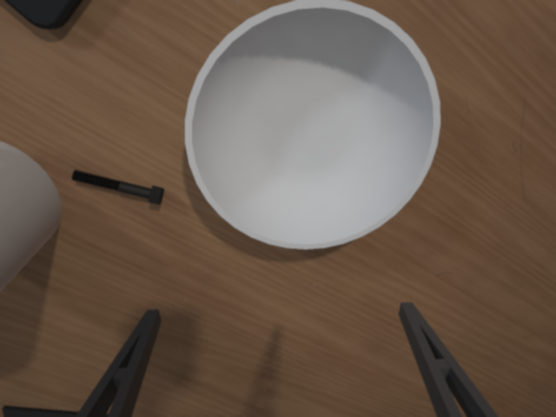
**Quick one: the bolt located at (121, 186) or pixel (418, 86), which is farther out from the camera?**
bolt located at (121, 186)

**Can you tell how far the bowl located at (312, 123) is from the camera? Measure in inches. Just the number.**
7.3

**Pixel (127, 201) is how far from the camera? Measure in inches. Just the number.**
8.1

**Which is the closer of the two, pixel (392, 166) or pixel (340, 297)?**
pixel (392, 166)

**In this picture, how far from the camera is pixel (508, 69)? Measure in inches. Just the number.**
7.1

